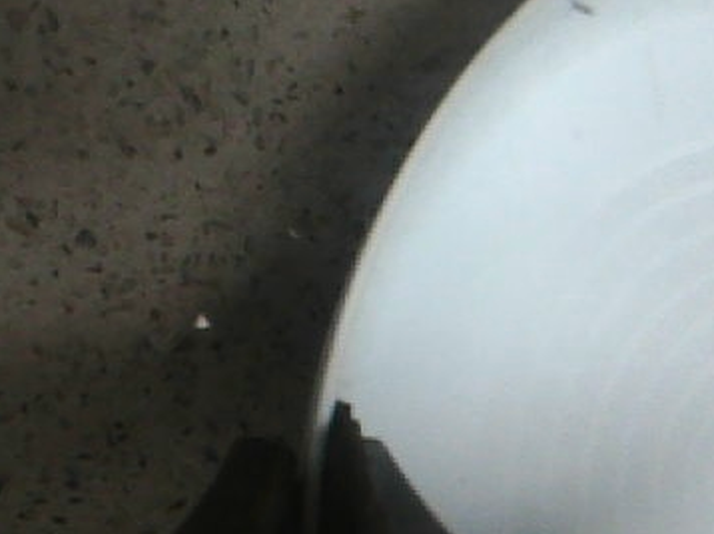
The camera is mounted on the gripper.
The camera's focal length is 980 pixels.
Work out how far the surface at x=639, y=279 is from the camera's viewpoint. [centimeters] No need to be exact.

17 cm.

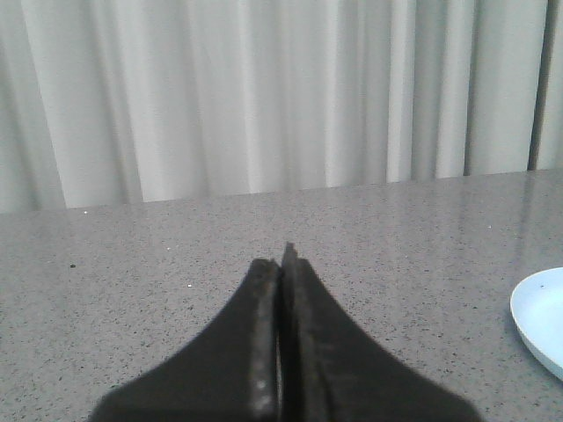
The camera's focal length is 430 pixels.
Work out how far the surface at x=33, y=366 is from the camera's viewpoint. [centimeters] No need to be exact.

37 cm.

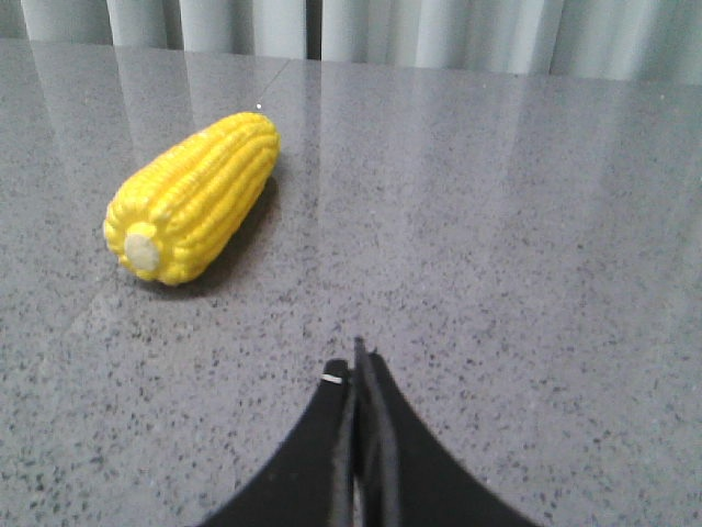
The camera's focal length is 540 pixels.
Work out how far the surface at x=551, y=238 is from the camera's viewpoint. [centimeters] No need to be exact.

31 cm.

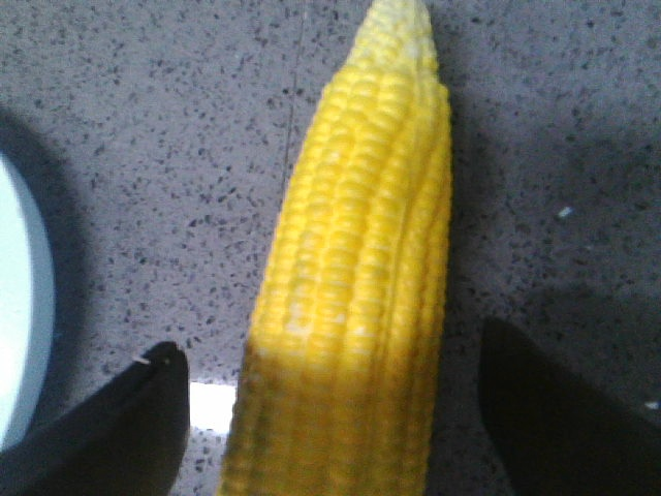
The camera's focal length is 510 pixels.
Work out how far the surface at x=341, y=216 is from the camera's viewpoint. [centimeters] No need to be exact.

12 cm.

